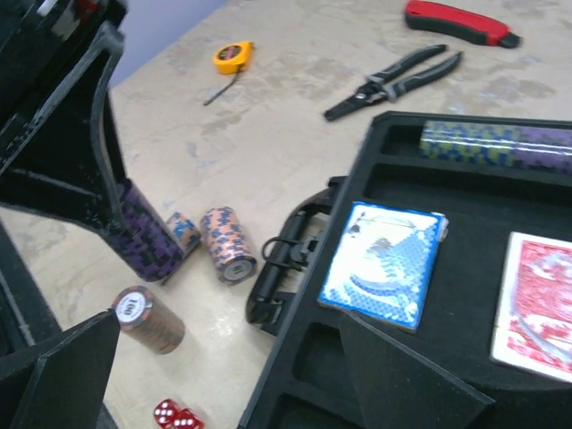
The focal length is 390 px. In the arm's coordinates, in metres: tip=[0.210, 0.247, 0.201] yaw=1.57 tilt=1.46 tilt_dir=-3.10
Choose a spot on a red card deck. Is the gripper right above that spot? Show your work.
Red card deck: at (550, 332)
Spot straight below the gripper: (305, 416)
Offset right in the image ≈ 0.149 m
Offset up in the image ≈ 0.023 m
Image right, in the arm's axes = (cos(yaw), sin(yaw)) = (cos(1.57), sin(1.57)) = (0.001, 1.000)
Image up, in the arm's axes = (-sin(yaw), cos(yaw)) = (-1.000, 0.001)
Move = offset right × image right + offset up × image up = 0.149 × (0.001, 1.000) + 0.023 × (-1.000, 0.001) = (-0.023, 0.149) m
New position = tip + move = (0.210, 0.247) + (-0.023, 0.149) = (0.187, 0.396) m
Distance to move = √((-0.023)² + 0.149²) = 0.151 m
Lined up (within 0.02 m)? 0.151 ≥ 0.02, so no
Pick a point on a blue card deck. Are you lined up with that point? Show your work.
Blue card deck: at (382, 264)
Spot straight below the gripper: (305, 416)
Offset right in the image ≈ 0.072 m
Offset up in the image ≈ 0.084 m
Image right, in the arm's axes = (cos(yaw), sin(yaw)) = (cos(1.57), sin(1.57)) = (0.001, 1.000)
Image up, in the arm's axes = (-sin(yaw), cos(yaw)) = (-1.000, 0.001)
Move = offset right × image right + offset up × image up = 0.072 × (0.001, 1.000) + 0.084 × (-1.000, 0.001) = (-0.084, 0.072) m
New position = tip + move = (0.210, 0.247) + (-0.084, 0.072) = (0.126, 0.319) m
Distance to move = √((-0.084)² + 0.072²) = 0.111 m
Lined up (within 0.02 m)? 0.111 ≥ 0.02, so no
